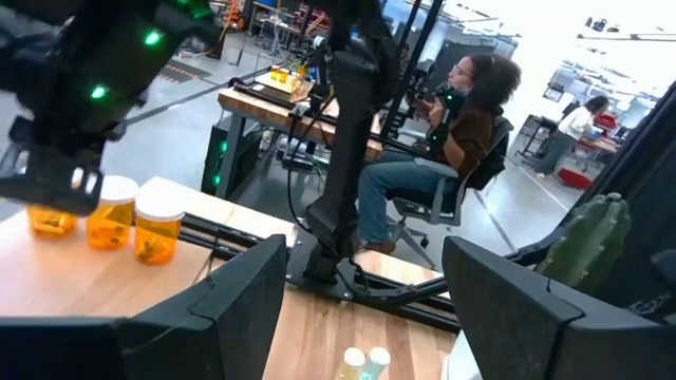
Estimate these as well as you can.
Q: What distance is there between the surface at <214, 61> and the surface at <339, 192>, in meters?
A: 5.405 m
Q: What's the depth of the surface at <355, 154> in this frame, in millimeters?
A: 470 mm
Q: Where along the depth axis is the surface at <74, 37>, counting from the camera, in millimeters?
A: 218 mm
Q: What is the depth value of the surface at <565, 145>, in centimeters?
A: 481.1 cm
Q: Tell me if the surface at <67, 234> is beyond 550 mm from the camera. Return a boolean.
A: false
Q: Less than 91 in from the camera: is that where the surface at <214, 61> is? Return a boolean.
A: false
